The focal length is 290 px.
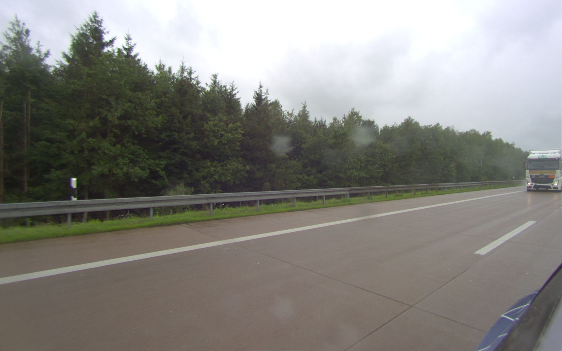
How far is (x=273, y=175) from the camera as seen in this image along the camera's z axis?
30.4 metres

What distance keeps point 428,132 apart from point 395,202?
2073 inches

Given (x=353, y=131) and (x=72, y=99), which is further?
(x=353, y=131)

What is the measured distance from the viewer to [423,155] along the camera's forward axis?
56664 mm

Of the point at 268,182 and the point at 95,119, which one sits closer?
the point at 95,119

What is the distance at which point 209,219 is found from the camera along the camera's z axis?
9.21 meters

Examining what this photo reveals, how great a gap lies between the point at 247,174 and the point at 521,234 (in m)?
24.0

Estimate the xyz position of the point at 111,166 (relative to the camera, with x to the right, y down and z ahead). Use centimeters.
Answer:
(-1103, -36, 1936)

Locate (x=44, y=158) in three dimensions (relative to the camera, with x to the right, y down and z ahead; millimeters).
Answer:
(-15122, -837, 18900)

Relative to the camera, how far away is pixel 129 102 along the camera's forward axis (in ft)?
66.4

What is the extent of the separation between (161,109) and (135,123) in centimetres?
513

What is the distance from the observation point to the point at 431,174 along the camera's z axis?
5820cm

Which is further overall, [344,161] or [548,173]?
[344,161]

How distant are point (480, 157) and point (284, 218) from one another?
8595 centimetres

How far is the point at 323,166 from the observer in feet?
123

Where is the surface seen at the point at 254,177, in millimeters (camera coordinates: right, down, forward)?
(-2272, 469, 29270)

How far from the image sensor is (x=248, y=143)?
29.2 metres

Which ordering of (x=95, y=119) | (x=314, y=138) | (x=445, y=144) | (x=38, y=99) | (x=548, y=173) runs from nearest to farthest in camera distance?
(x=95, y=119), (x=38, y=99), (x=548, y=173), (x=314, y=138), (x=445, y=144)

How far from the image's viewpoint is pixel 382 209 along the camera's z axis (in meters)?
11.7

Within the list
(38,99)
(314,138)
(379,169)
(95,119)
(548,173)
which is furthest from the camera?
(379,169)

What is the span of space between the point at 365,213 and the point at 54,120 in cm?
1984

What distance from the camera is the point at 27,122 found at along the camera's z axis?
64.0 feet

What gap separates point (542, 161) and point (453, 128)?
4576 cm
